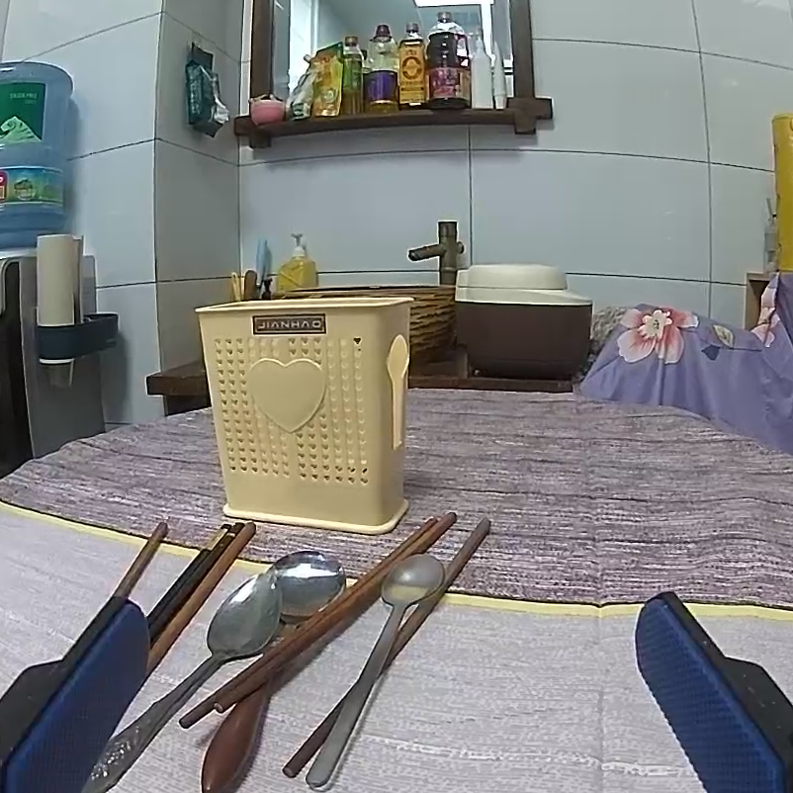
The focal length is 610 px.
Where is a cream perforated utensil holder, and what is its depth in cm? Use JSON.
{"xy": [304, 380], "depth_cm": 39.3}
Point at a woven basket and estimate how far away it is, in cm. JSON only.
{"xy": [430, 339], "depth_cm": 113.0}
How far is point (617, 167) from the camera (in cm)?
128.3
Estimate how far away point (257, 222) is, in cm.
147.8
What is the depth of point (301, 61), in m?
1.367
